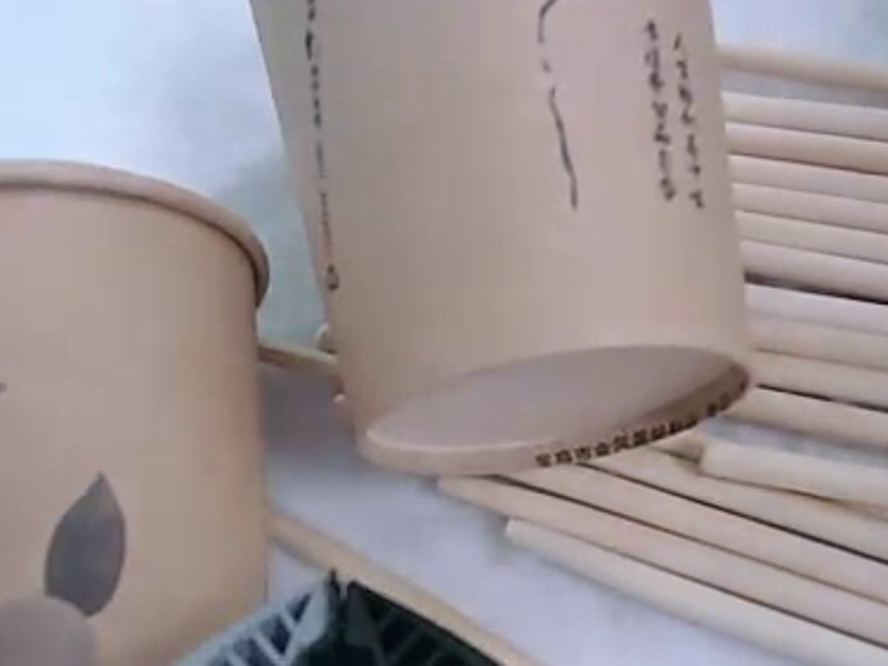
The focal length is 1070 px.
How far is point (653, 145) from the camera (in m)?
0.12
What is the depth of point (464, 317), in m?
0.12
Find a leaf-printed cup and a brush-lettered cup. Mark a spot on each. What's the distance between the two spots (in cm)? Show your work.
Leaf-printed cup: at (5, 520), depth ≈ 12.4 cm
Brush-lettered cup: at (499, 145), depth ≈ 11.6 cm
Gap in the image plane ≈ 7.0 cm
Depth gap = 12.4 - 11.6 = 0.8 cm
Straight-line distance = √(gap in the image plane² + depth gap²) = √(7.0² + 0.8²) = 7.0 cm
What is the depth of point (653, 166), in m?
0.12
